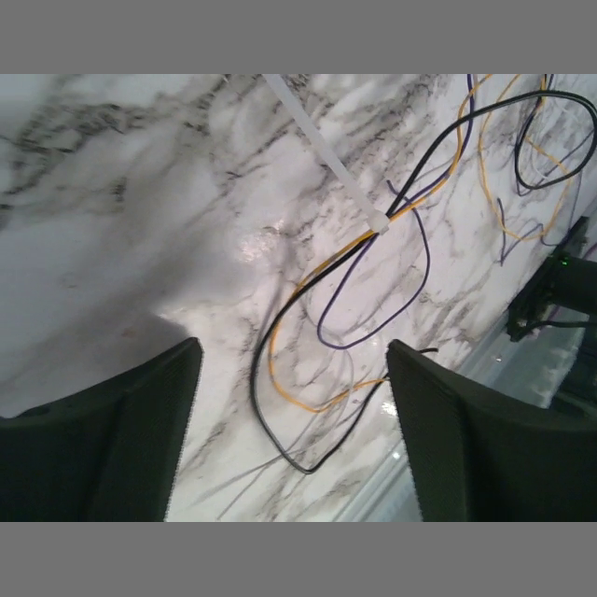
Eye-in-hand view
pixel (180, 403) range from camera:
12 centimetres
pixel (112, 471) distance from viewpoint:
8 centimetres
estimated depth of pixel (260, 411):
19 centimetres
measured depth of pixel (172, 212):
13 centimetres
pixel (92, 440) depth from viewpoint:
7 centimetres
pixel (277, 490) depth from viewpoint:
23 centimetres
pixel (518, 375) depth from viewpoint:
55 centimetres
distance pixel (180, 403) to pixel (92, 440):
5 centimetres
